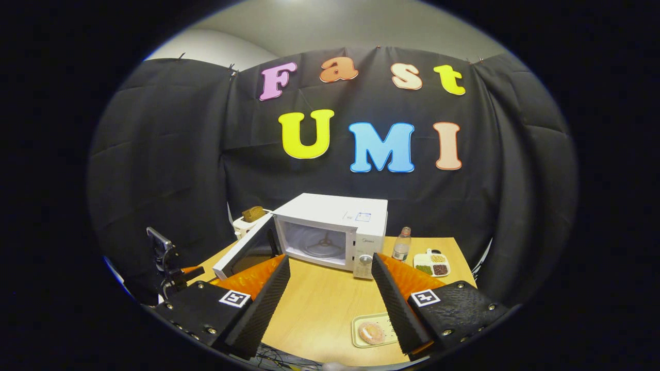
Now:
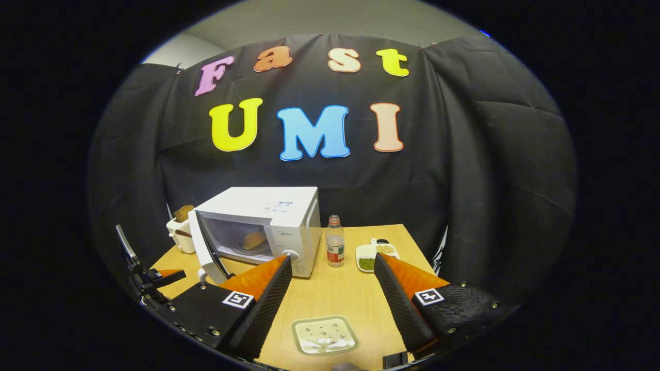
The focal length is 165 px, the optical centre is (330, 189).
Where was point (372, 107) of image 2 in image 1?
[435, 126]
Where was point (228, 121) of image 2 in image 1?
[300, 130]
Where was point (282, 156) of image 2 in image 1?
[352, 168]
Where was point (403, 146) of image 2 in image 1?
[462, 165]
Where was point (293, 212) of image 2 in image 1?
[374, 222]
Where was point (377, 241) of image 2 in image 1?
[432, 251]
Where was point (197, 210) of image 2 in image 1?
[274, 213]
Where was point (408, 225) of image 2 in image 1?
[458, 239]
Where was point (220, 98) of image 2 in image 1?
[288, 105]
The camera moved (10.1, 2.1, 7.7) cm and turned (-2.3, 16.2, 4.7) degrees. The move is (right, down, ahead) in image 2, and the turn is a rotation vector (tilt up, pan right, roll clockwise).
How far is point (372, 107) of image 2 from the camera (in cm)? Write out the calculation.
In image 1: (435, 126)
Lens distortion: too large to triangulate
Depth ≈ 74.0 cm
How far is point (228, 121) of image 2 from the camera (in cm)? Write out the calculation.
In image 1: (300, 130)
Lens distortion: too large to triangulate
Depth ≈ 69.9 cm
